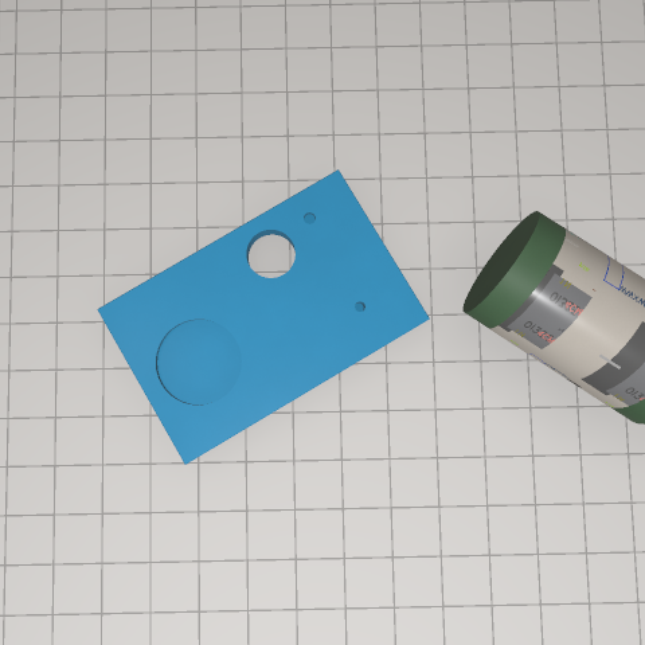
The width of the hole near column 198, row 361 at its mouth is 48 mm.
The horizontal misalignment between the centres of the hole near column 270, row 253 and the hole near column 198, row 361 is 73 mm.
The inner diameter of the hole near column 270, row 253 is 28 mm.
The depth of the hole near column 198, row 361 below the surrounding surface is 4 mm.
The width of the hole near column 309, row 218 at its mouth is 7 mm.
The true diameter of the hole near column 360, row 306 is 6 mm.
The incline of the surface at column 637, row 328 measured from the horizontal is 3 deg.
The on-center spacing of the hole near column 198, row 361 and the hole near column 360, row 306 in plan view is 95 mm.
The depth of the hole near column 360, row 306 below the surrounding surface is 8 mm.
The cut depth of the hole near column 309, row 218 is 4 mm.
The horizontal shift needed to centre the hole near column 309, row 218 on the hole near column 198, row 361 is 102 mm.
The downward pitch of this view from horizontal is 85 deg.
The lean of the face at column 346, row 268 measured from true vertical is 90 deg.
